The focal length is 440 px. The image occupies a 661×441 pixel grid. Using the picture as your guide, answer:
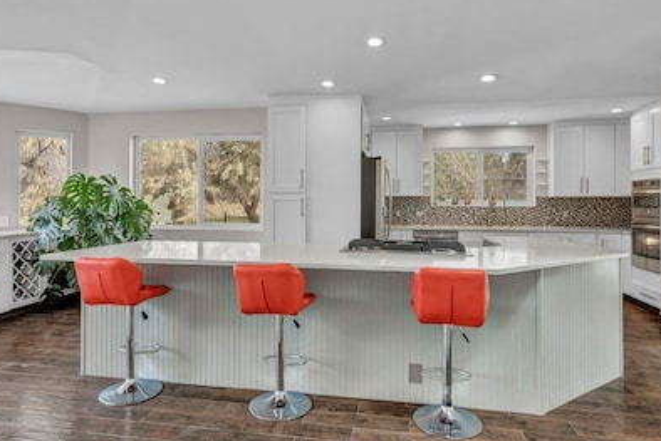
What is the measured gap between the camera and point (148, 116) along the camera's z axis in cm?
580

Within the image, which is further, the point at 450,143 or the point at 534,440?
the point at 450,143

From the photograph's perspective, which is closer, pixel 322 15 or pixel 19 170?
pixel 322 15

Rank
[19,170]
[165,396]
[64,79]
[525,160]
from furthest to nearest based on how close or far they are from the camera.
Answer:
[525,160] > [19,170] > [64,79] > [165,396]

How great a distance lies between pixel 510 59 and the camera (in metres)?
3.52

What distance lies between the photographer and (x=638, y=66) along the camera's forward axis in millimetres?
3702

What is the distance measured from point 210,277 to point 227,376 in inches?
26.4

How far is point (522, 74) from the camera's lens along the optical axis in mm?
3924

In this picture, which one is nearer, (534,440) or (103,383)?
(534,440)

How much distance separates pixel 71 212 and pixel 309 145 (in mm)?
2679

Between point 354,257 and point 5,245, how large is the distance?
4003 millimetres

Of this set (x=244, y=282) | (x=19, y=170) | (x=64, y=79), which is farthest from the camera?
(x=19, y=170)

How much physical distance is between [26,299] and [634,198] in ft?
23.2

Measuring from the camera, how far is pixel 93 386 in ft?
9.81

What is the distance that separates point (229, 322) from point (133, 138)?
3.94 metres

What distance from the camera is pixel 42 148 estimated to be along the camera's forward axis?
5447 mm

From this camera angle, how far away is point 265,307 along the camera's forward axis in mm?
2392

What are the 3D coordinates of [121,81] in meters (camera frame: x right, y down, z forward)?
(-2.06, -1.38, 4.26)

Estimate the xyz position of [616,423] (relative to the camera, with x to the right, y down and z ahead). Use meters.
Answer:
(1.59, 1.12, 2.55)

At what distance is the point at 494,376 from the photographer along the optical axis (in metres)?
2.70

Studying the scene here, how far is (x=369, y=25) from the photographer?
285 cm

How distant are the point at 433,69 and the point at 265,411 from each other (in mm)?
2962

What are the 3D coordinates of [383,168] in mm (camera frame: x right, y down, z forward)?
(470, -477, 3974)
